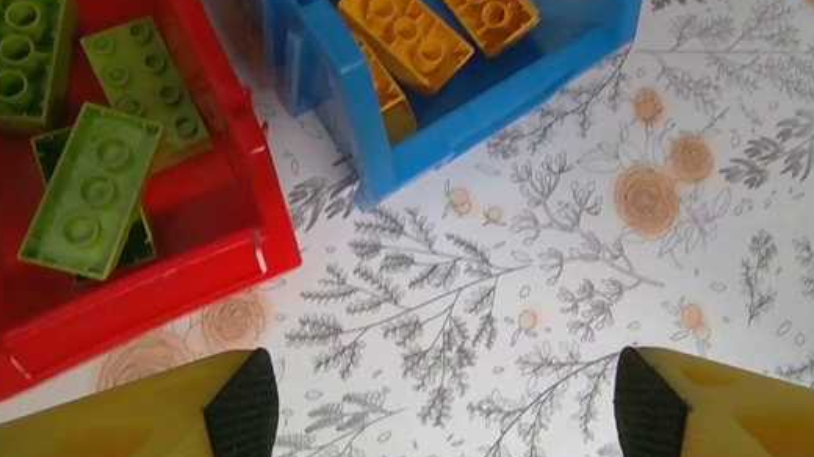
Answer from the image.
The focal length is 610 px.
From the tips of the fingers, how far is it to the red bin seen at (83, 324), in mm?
182mm, roughly.

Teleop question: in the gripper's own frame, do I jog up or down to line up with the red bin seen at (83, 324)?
Move down.

